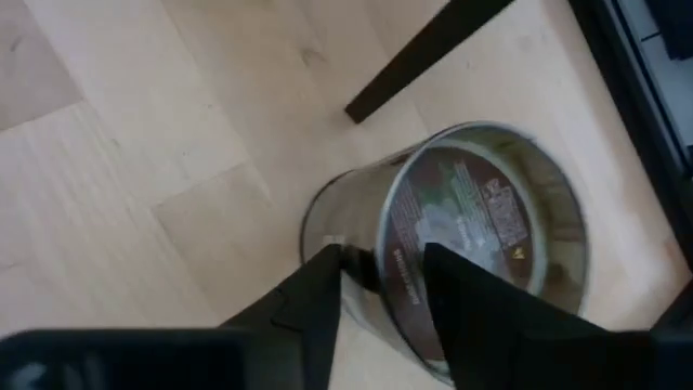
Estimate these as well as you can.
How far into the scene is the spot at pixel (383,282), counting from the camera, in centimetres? 9 centimetres
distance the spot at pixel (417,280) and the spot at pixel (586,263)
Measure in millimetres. 57 millimetres
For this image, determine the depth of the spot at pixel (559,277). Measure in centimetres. 11 centimetres
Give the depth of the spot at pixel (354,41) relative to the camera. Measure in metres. 0.19 metres
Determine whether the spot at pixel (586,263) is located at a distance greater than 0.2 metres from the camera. no
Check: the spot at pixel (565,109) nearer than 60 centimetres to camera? yes
